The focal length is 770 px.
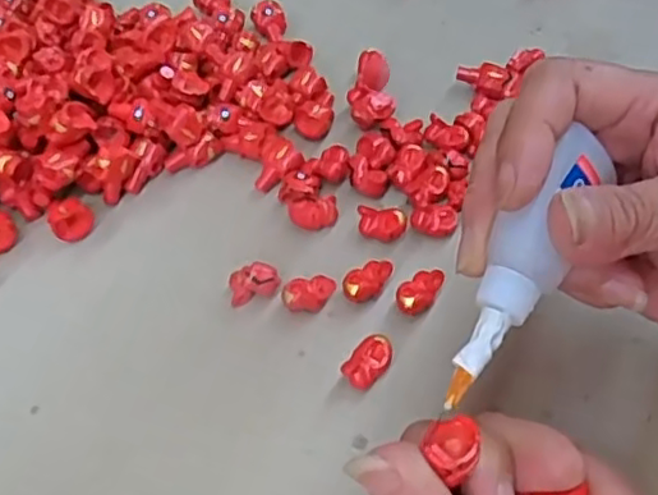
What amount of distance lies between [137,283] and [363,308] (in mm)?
97

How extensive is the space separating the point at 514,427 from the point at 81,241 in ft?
0.684

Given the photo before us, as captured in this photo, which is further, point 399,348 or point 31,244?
point 31,244

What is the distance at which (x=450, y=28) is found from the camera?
1.310 feet

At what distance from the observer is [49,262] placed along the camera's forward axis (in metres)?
0.346

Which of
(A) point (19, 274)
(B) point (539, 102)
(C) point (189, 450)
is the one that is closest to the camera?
(B) point (539, 102)

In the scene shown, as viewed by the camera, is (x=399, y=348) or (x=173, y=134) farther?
(x=173, y=134)

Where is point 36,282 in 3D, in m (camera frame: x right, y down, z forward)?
(-0.122, 0.013, 0.341)

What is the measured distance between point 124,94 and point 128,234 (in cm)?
6.6

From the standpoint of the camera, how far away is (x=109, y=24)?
0.392 meters

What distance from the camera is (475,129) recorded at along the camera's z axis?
347mm

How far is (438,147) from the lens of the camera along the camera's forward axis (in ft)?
1.139

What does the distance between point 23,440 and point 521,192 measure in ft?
0.678

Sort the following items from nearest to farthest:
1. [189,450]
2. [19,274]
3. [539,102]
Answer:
[539,102]
[189,450]
[19,274]

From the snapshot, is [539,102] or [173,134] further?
[173,134]

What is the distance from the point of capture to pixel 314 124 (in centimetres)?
35.9

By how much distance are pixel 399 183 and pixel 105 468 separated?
16.1cm

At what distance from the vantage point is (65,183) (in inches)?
13.49

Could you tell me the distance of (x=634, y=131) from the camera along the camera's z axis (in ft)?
0.750

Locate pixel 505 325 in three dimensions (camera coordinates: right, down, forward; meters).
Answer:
(0.051, 0.022, 0.220)

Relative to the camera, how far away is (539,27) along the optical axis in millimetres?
395

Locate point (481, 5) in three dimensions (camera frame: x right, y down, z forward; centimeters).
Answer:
(8.3, -13.2, 40.3)

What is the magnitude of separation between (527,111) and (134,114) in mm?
195
